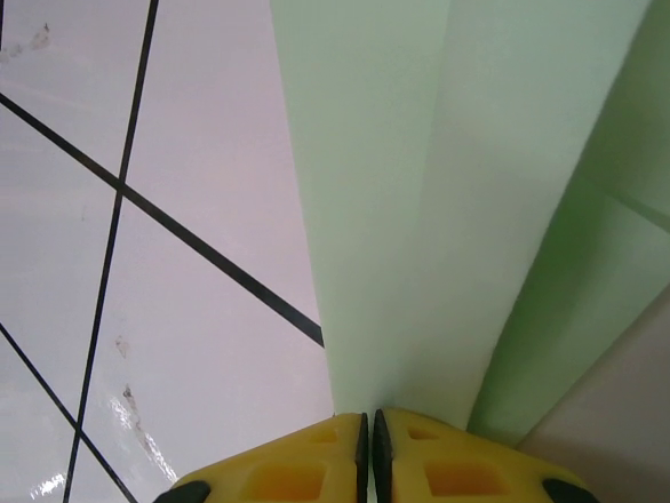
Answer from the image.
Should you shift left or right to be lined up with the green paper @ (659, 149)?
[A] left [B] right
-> [B]
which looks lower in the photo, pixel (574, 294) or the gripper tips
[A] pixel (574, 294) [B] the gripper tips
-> [B]
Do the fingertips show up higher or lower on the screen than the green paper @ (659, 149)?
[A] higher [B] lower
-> [B]
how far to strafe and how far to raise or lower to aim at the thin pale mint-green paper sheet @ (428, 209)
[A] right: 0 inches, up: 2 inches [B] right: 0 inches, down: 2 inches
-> [A]
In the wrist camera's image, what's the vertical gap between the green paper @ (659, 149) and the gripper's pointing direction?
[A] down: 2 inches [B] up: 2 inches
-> [B]
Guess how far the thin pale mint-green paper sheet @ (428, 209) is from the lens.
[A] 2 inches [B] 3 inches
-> [B]
